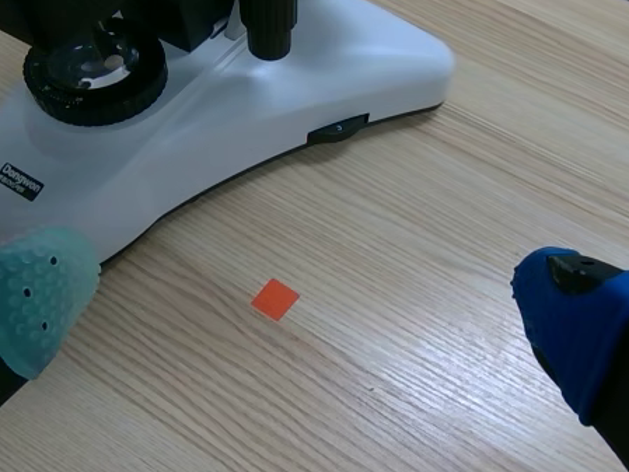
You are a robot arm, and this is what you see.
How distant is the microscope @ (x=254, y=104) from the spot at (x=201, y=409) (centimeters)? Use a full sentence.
Between the spot at (x=201, y=409) and the microscope @ (x=254, y=104), the distance is 15.9 centimeters.
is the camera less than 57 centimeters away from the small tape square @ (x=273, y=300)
yes
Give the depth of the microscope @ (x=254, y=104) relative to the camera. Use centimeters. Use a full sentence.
The camera's distance to the microscope @ (x=254, y=104) comes out to 29.7 centimeters.
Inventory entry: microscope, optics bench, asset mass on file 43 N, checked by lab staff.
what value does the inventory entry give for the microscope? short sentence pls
The inventory entry gives 43 N.
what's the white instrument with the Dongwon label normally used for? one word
Magnifying
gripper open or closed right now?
The gripper is open.
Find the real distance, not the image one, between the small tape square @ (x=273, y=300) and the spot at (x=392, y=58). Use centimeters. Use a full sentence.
The small tape square @ (x=273, y=300) and the spot at (x=392, y=58) sit about 16.3 centimeters from each other.
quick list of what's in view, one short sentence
There's a white and black microscope, a small red-orange square, and teal and blue gripper fingertips over a wood-grain tabletop.
